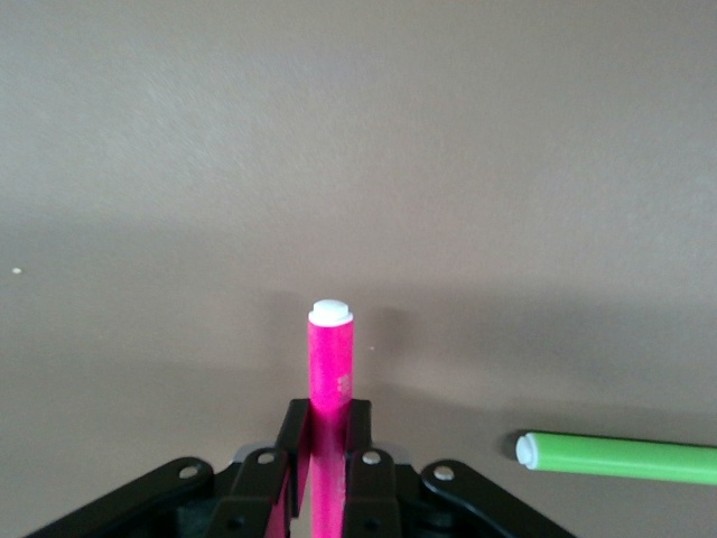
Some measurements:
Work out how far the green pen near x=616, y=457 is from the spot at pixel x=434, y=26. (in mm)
199
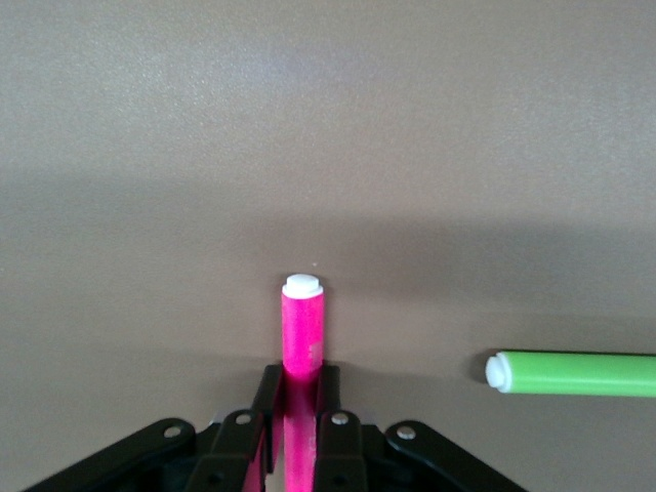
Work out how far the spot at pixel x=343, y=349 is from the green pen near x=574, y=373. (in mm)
87
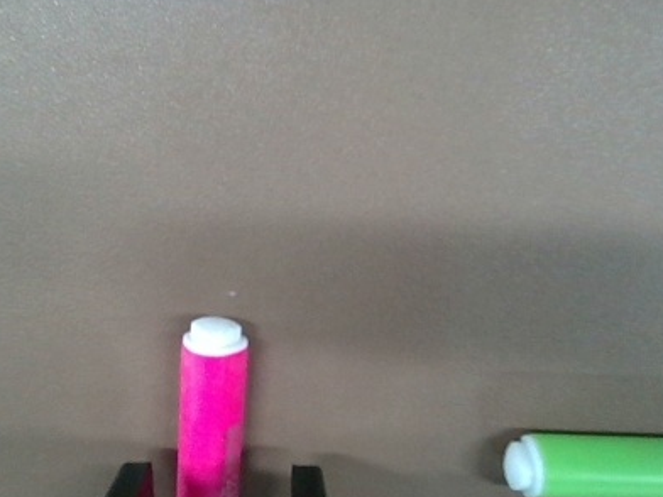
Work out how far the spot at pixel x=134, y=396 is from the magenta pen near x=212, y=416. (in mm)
26
